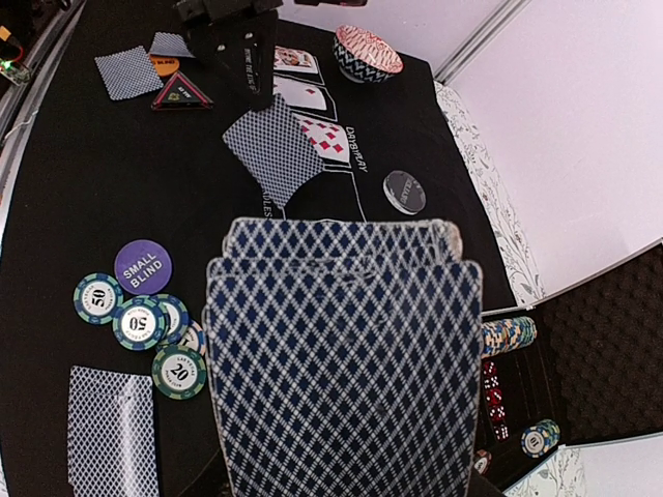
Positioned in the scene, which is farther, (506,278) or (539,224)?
(539,224)

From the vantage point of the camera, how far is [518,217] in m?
0.569

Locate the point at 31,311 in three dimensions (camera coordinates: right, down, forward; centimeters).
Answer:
(-21.8, 4.7, 18.7)

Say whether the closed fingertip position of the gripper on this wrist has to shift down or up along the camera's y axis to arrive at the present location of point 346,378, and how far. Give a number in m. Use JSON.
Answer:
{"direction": "up", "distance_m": 0.028}

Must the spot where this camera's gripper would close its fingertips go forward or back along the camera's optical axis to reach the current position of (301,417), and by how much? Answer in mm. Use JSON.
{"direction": "back", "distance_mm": 34}

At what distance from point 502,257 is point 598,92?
321 mm

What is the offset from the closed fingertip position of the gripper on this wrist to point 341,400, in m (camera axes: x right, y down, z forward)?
(0.000, -0.024, -0.033)

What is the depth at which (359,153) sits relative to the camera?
423 millimetres

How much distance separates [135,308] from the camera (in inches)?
8.86

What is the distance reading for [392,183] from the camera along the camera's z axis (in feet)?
1.383

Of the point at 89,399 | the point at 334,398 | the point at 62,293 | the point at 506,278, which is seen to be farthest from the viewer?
the point at 506,278

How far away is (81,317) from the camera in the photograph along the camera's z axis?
206 millimetres

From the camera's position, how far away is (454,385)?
0.061 meters

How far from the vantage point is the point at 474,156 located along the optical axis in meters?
0.582

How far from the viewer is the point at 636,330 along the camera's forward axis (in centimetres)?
28.0

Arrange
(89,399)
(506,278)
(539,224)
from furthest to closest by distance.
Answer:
(539,224)
(506,278)
(89,399)

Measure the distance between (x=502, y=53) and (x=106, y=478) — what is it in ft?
2.746

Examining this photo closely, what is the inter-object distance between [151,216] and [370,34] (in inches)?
17.76

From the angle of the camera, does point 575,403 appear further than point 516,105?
No

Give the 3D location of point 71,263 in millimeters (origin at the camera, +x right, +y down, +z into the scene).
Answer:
(-199, 13, 217)

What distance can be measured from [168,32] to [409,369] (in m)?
0.482

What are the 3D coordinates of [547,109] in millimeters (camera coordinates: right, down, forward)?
(374, -240, 506)

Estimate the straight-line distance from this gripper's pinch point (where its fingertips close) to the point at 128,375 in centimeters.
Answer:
18.8

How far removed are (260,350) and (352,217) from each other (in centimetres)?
31.5

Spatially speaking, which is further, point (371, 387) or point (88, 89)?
point (88, 89)

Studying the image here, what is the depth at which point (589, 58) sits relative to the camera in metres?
0.420

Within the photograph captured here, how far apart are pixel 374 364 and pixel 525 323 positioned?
395 millimetres
